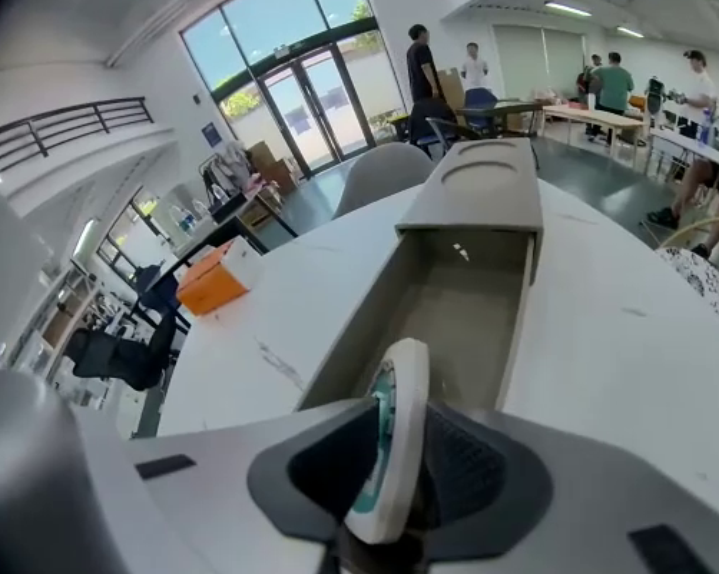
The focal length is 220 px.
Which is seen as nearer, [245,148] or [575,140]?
[575,140]

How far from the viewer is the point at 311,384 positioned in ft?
0.427

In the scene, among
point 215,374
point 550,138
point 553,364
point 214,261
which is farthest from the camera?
point 550,138

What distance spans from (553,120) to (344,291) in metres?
4.972

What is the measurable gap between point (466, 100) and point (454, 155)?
2.696 meters

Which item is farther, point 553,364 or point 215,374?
point 215,374

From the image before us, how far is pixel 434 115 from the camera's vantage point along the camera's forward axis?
1807mm

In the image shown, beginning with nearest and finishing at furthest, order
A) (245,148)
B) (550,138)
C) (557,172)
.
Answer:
(557,172), (550,138), (245,148)

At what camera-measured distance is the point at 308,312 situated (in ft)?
0.855

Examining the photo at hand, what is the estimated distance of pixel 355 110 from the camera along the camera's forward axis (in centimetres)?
361.4

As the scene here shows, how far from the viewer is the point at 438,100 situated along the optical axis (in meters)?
1.734

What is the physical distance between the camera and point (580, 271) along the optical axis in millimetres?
136

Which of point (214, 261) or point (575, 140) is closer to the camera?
point (214, 261)

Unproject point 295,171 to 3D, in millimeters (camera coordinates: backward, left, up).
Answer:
(-4268, 1385, 2394)

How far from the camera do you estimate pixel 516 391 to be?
0.110m

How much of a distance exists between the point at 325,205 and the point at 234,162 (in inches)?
94.76

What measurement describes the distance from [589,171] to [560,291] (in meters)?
2.650

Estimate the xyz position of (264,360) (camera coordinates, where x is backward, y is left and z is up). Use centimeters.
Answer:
(-24.0, 11.1, -8.2)

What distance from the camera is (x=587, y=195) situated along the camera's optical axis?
109.1 centimetres

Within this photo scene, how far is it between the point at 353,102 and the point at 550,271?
16.033ft

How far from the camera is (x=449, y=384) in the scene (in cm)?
13.1

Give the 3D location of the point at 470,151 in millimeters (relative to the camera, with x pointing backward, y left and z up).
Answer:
(-244, -144, 191)

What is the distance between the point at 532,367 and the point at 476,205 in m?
0.136
